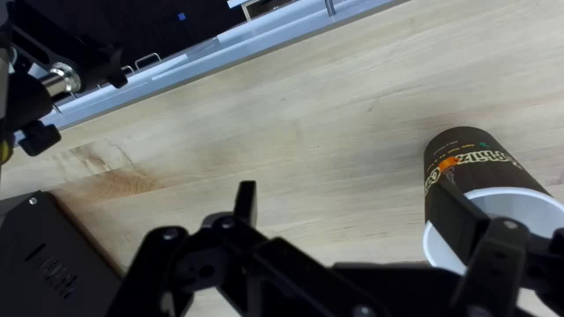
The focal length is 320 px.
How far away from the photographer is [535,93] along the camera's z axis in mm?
253

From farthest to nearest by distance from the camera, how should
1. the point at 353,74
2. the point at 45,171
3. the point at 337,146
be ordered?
the point at 45,171
the point at 337,146
the point at 353,74

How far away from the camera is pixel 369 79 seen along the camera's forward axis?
0.276m

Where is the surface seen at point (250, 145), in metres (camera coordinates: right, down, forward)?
(-0.037, -0.015, 0.342)

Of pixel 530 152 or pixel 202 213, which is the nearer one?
pixel 530 152

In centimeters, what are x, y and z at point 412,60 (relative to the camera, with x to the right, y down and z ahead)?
(10.2, -8.0, 26.0)

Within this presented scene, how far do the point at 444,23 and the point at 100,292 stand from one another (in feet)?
1.865

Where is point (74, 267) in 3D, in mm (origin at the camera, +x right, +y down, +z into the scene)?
(-306, 157, 470)

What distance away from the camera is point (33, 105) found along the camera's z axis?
18.2cm

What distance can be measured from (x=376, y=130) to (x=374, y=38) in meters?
0.083

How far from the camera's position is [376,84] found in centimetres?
27.7

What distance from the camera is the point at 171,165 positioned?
1.259ft

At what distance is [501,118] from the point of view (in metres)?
0.269

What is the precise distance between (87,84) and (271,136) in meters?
0.166

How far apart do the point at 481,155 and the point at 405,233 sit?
0.161 metres

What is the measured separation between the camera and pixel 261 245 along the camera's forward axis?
9.6cm

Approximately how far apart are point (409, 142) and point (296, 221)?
16.2cm

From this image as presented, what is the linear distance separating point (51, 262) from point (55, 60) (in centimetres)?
35.9

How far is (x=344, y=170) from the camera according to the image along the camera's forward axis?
332 mm

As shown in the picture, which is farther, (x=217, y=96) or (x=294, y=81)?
(x=217, y=96)

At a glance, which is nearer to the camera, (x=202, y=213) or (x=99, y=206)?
(x=202, y=213)

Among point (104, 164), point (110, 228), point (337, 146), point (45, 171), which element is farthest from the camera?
point (110, 228)

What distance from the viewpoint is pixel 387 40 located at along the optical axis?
0.256 m
